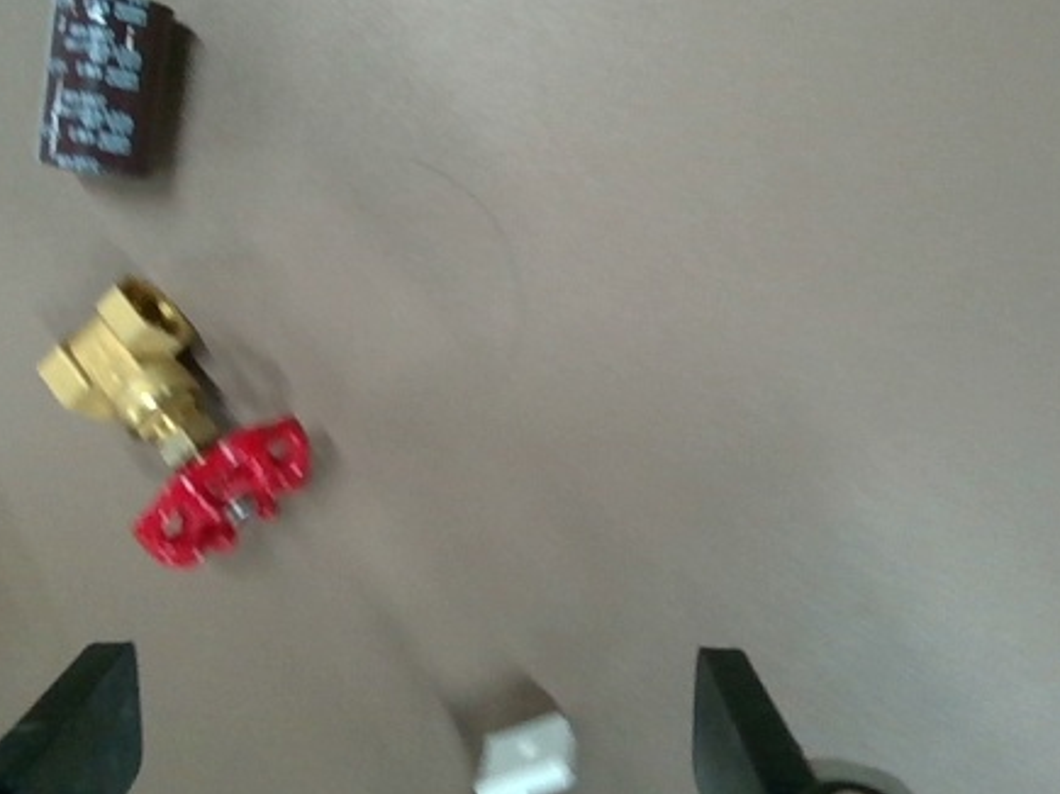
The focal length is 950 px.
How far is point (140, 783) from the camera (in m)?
0.293
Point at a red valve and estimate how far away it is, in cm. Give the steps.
Location: (237, 478)
Endpoints: (152, 553), (303, 430)
Apparent size = √((303 - 152)² + (553 - 430)²) = 195 px
Real size ≈ 4.8 cm
Depth = focal length · real size / apparent size = 950 · 4.8 / 195 = 23.4 cm
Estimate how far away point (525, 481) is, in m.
0.270
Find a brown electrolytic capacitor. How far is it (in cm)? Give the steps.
Location: (108, 64)
Endpoints: (46, 75), (165, 86)
Apparent size = √((165 - 46)² + (86 - 75)²) = 120 px
Real size ≈ 2.9 cm
Depth = focal length · real size / apparent size = 950 · 2.9 / 120 = 23.0 cm
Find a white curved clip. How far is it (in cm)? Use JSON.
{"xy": [530, 758], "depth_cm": 26.1}
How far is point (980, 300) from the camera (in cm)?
25.3
